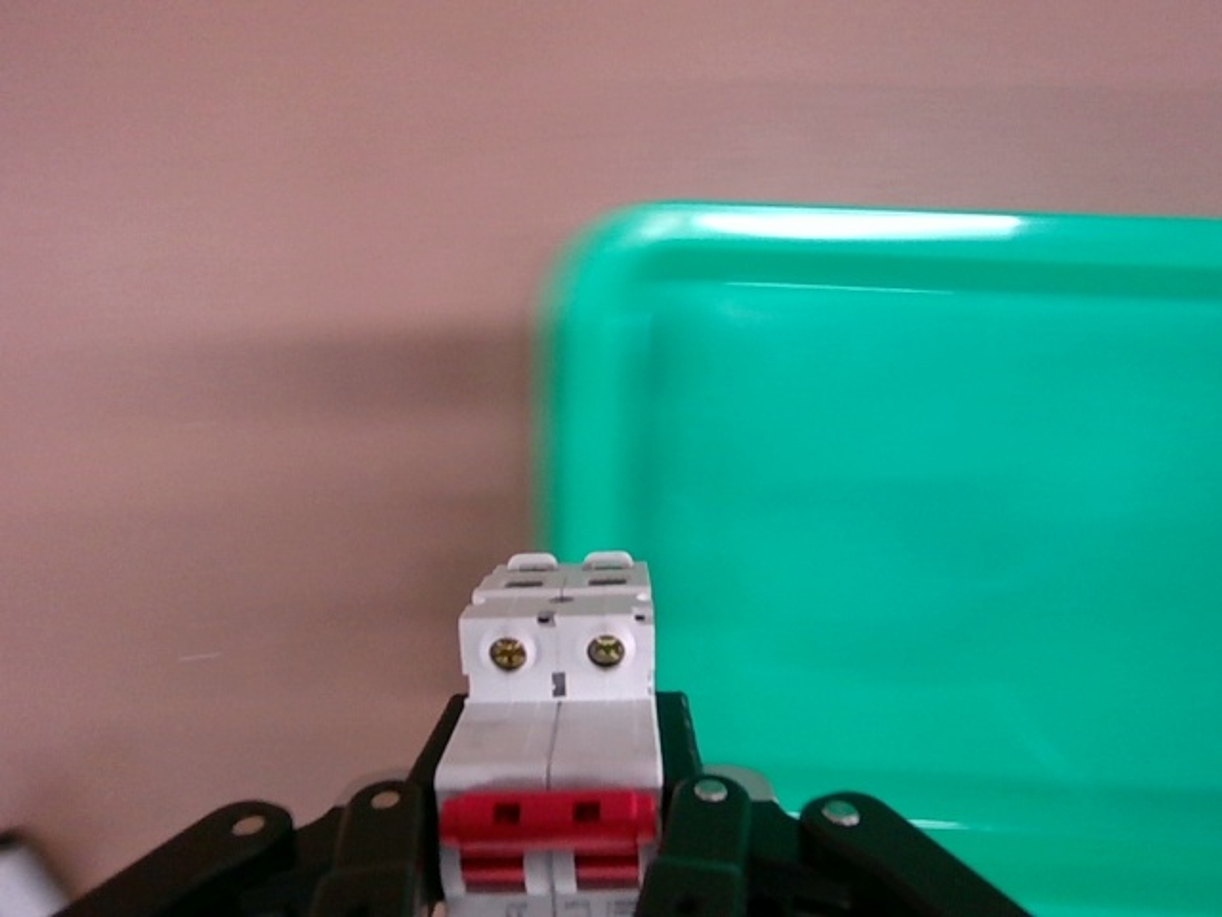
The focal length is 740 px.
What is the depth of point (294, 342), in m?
0.27
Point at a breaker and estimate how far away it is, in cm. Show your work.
Position in the image: (548, 768)
Endpoints: (453, 734), (657, 734)
Size in pixels = 657 - 453 = 204 px
Actual size ≈ 3.5 cm
Depth = focal length × actual size / size in pixels = 740 × 3.5 / 204 = 12.7 cm
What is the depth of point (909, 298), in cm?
25.4
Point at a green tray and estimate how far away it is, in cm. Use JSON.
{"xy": [902, 449], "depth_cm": 26.6}
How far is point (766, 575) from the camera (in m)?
0.28
